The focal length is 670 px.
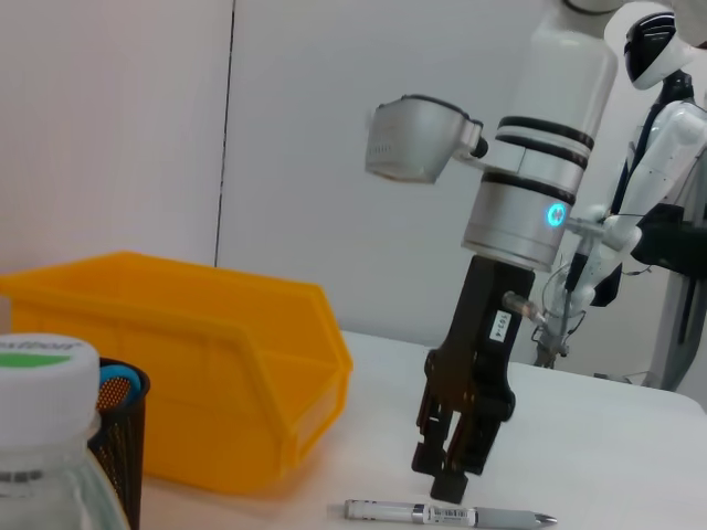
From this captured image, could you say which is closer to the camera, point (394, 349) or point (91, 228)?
point (91, 228)

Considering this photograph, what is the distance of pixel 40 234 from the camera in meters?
0.577

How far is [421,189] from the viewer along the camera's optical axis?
0.824 meters

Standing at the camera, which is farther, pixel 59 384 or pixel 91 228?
pixel 91 228

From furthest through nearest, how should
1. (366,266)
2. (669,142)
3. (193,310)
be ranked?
(669,142) → (366,266) → (193,310)

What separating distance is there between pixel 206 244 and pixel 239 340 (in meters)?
0.491

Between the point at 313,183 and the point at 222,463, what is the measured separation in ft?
1.598

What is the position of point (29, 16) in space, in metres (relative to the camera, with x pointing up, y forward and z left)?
(0.196, 0.528, 0.246)

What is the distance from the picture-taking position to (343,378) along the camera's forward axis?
0.519 metres

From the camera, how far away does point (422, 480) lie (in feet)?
1.603

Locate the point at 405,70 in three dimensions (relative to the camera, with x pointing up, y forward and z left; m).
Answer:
(0.237, 0.806, -0.071)

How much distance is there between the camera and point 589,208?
7.446 ft

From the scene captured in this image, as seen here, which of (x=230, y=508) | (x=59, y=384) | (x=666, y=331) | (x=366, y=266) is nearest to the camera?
(x=59, y=384)

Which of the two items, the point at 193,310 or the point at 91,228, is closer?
the point at 193,310

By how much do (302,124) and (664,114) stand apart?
1.245 metres

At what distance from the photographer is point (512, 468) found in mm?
524

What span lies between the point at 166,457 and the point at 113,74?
1.236ft

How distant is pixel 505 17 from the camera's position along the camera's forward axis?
77.0 centimetres

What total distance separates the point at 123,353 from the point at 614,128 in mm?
2147

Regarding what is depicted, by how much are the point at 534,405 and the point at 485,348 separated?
27.0 centimetres

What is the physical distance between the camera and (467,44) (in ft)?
2.575

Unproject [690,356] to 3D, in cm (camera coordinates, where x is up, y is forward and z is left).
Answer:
(-24.3, 187.4, -95.1)

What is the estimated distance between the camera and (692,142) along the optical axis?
169.0 cm
